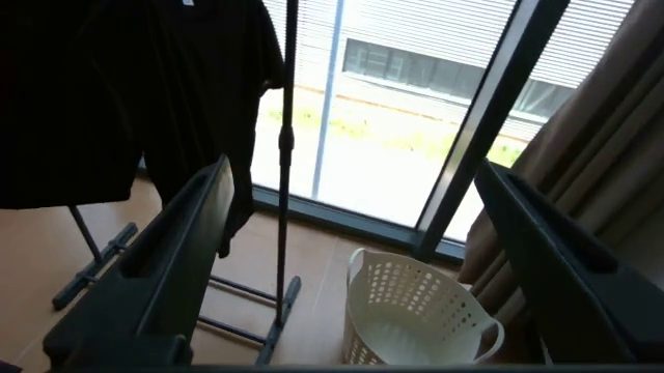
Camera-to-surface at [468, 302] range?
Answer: Approx. 1.00 m
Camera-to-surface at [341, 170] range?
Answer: Approx. 1.64 m
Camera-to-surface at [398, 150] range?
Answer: Approx. 1.51 m
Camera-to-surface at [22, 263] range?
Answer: Approx. 1.18 m
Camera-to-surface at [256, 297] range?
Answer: Approx. 1.23 m
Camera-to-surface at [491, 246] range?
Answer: Approx. 1.21 m
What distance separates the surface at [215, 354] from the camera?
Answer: Approx. 1.06 m
